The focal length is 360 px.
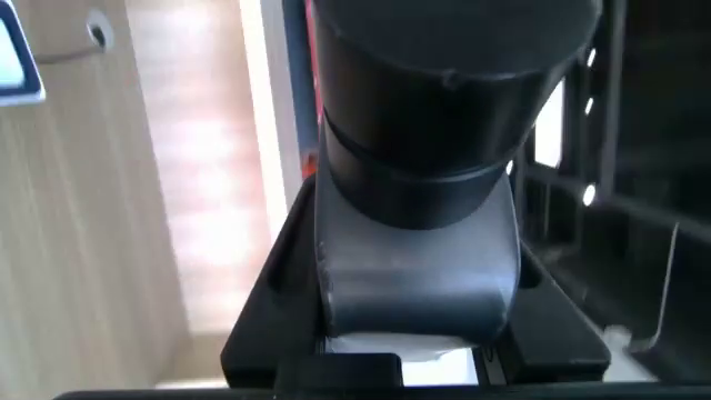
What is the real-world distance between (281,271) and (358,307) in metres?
0.024

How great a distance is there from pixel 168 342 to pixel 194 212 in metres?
0.238

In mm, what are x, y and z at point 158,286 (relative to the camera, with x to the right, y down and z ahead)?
(-343, 153, 636)

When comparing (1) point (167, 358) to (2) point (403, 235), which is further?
(1) point (167, 358)

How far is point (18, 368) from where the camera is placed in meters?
0.376

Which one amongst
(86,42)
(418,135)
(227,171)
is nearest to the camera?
(418,135)

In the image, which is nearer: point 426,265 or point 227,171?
point 426,265

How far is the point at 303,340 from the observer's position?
0.237ft

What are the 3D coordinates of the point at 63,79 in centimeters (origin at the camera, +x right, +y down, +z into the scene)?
(-38.0, -15.8, 47.3)

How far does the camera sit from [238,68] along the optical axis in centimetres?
64.0

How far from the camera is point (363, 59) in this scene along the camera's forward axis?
0.146 ft

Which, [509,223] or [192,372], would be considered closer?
[509,223]

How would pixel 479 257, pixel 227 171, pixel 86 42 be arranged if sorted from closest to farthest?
pixel 479 257 < pixel 86 42 < pixel 227 171

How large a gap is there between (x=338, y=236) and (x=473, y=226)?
0.091 ft

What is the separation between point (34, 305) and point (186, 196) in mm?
309

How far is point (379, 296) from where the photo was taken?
7.1cm

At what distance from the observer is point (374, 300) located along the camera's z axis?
0.233 feet

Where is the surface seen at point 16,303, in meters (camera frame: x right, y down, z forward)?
(-0.356, 0.110, 0.381)

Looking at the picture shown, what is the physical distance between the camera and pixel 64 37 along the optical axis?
0.484m

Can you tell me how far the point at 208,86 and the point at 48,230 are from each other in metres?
0.341

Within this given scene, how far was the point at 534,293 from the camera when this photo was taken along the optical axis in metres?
0.083

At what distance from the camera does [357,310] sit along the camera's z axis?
7.2 cm

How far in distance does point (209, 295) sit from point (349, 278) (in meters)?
0.732
